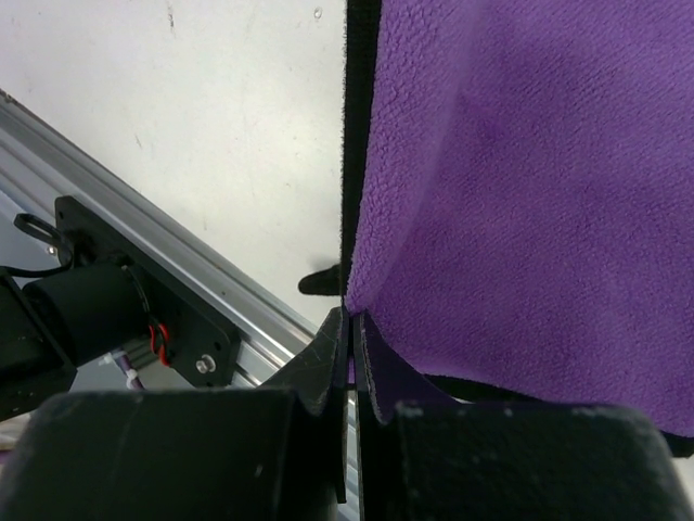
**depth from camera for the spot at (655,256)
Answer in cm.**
14 centimetres.

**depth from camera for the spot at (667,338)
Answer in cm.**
15 centimetres.

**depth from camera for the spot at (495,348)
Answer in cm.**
17 centimetres.

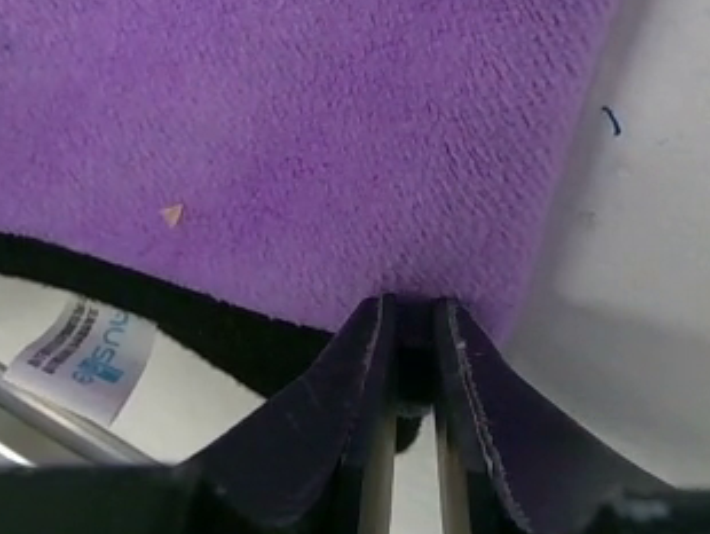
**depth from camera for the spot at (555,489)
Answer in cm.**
7 centimetres.

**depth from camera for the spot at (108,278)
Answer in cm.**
18 centimetres.

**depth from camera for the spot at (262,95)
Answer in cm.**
15 centimetres.

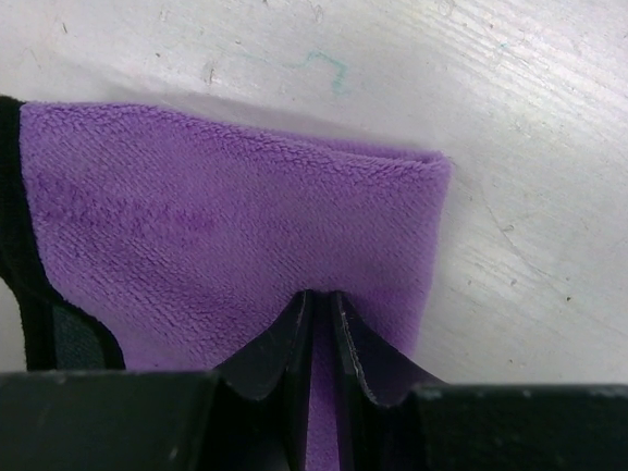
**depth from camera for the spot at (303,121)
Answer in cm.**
13 centimetres.

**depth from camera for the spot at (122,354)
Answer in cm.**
17 centimetres.

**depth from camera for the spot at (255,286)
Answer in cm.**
15 centimetres.

